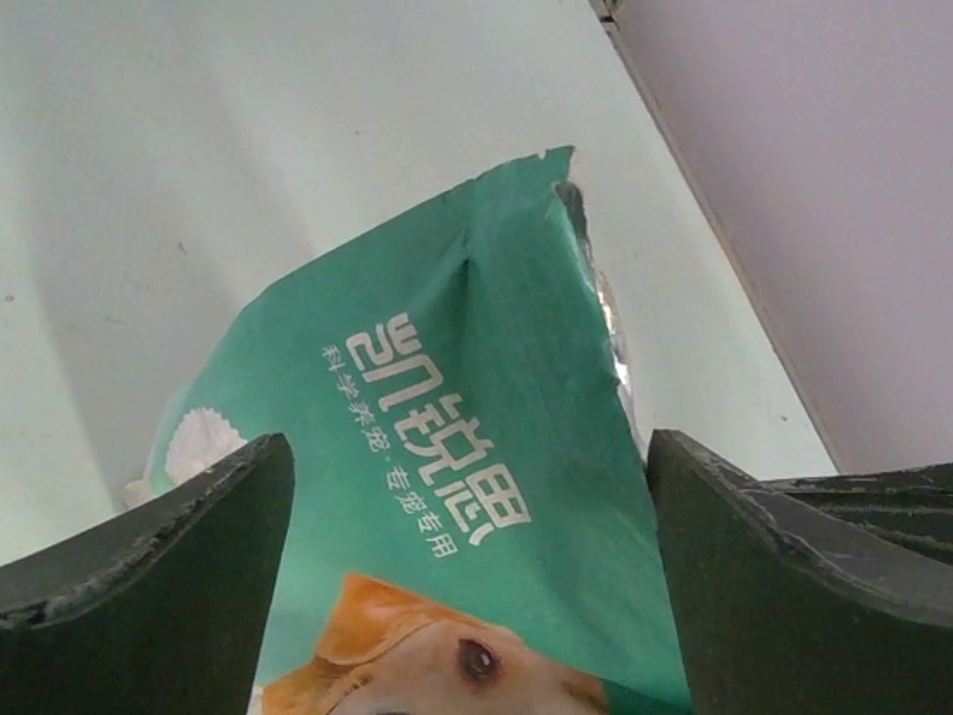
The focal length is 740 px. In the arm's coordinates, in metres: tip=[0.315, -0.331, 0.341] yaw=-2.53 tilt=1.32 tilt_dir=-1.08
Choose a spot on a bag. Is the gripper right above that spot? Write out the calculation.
Bag: pixel (473, 643)
Where the gripper would land: (402, 498)
Error right in the image ~ 0.033 m
Error up in the image ~ -0.031 m
Image right, in the arm's axes = (cos(yaw), sin(yaw)) = (cos(-2.53), sin(-2.53)) = (-0.819, -0.574)
Image up, in the arm's axes = (-sin(yaw), cos(yaw)) = (0.574, -0.819)
Move = error right * image right + error up * image up = 0.033 * (-0.819, -0.574) + (-0.031) * (0.574, -0.819) = (-0.045, 0.006) m
Goal = tip + move = (0.315, -0.331) + (-0.045, 0.006) = (0.270, -0.325) m
Distance to move = sqrt((-0.045)**2 + 0.006**2) = 0.045 m
Lined up (within 0.02 m)? 0.045 >= 0.02, so no
